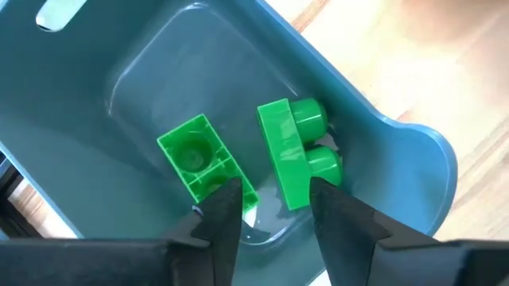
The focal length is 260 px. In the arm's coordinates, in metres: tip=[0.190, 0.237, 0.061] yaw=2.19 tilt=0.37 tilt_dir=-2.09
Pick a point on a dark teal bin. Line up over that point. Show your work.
Dark teal bin: at (96, 136)
Going straight down, the gripper lands at: (285, 177)
Error right in the image ≈ -0.126 m
Error up in the image ≈ 0.025 m
Image right, in the arm's axes = (cos(yaw), sin(yaw)) = (cos(2.19), sin(2.19)) = (-0.580, 0.814)
Image up, in the arm's axes = (-sin(yaw), cos(yaw)) = (-0.814, -0.580)
Move = error right · image right + error up · image up = -0.126 · (-0.580, 0.814) + 0.025 · (-0.814, -0.580) = (0.053, -0.117) m
Target = tip + move = (0.190, 0.237) + (0.053, -0.117) = (0.243, 0.120) m
Length of the move = √(0.053² + (-0.117)²) = 0.128 m
Lined up already (within 0.02 m)? 0.128 ≥ 0.02, so no
